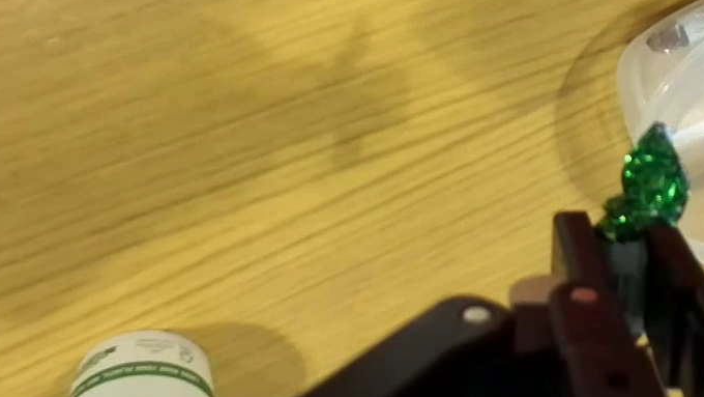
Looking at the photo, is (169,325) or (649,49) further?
(169,325)

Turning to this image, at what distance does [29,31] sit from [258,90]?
8.5 cm

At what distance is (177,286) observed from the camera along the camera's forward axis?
38.3 cm

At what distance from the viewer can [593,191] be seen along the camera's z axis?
388mm

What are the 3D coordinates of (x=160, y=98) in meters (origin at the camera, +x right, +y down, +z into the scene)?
(-0.076, -0.041, 0.325)

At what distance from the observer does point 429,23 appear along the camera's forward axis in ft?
1.05

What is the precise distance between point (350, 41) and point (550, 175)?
5.06 inches

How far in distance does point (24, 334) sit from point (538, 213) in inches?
10.02

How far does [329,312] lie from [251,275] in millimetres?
49

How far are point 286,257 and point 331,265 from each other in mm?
24

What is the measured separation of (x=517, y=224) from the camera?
393 millimetres

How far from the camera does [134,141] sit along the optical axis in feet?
1.10

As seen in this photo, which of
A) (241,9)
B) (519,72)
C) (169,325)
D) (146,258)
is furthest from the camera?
(169,325)

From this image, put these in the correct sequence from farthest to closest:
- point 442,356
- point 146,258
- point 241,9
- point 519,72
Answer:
point 146,258
point 519,72
point 241,9
point 442,356

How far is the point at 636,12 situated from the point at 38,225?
27.9 cm

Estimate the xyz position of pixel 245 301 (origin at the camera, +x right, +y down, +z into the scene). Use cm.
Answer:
(-5.1, 5.1, 39.4)

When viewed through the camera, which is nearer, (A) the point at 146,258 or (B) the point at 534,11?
(B) the point at 534,11

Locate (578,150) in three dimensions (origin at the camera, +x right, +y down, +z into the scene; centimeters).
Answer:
(11.4, -2.4, 37.1)

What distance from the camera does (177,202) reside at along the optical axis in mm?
355

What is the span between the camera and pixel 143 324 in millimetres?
393

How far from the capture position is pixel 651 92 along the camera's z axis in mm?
312

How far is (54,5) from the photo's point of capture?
0.30 meters

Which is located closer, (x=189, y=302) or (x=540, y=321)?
(x=540, y=321)
